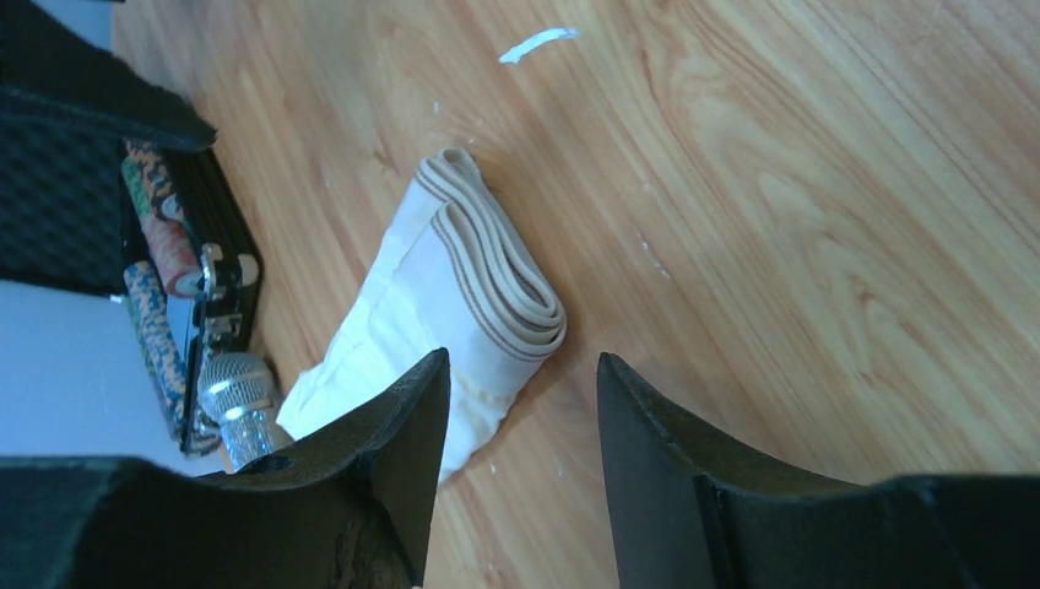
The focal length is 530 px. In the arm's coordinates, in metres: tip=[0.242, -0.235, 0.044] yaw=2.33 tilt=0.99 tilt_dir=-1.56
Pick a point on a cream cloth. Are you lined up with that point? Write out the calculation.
Cream cloth: at (456, 293)
Spot straight below the gripper: (595, 337)
Error right in the image ≈ -0.031 m
Error up in the image ≈ 0.013 m
Image right, in the arm's axes = (cos(yaw), sin(yaw)) = (cos(2.33), sin(2.33)) = (-0.688, 0.725)
Image up, in the arm's axes = (-sin(yaw), cos(yaw)) = (-0.725, -0.688)
Move = error right · image right + error up · image up = -0.031 · (-0.688, 0.725) + 0.013 · (-0.725, -0.688) = (0.012, -0.031) m
Target = tip + move = (0.242, -0.235) + (0.012, -0.031) = (0.254, -0.266) m
Length of the move = √(0.012² + (-0.031)²) = 0.033 m
Lined up (within 0.02 m)? 0.033 ≥ 0.02, so no
